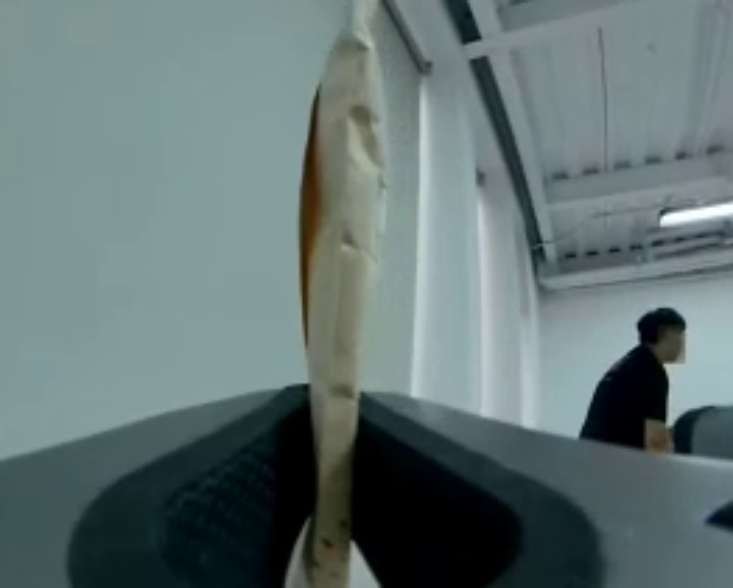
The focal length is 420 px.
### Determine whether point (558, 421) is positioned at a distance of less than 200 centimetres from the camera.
no

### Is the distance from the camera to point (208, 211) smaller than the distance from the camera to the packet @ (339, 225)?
no

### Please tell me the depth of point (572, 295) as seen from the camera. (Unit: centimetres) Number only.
422.9

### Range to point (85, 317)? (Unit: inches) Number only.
15.7

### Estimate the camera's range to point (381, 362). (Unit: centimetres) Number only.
113.4

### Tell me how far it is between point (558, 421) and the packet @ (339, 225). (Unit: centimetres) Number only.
448.4

